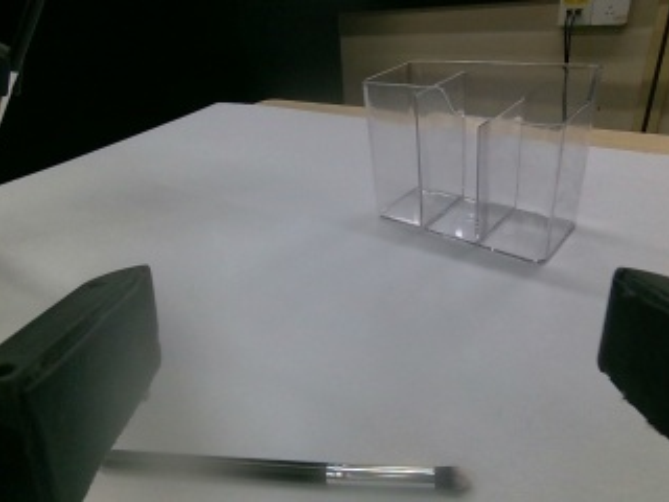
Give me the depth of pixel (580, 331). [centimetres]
22.2 cm
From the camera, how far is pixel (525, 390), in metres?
0.199 m
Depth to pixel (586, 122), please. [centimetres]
24.7 cm
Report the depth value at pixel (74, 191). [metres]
0.482 m
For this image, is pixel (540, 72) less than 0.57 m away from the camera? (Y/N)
Y
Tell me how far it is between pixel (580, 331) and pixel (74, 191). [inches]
19.1 in
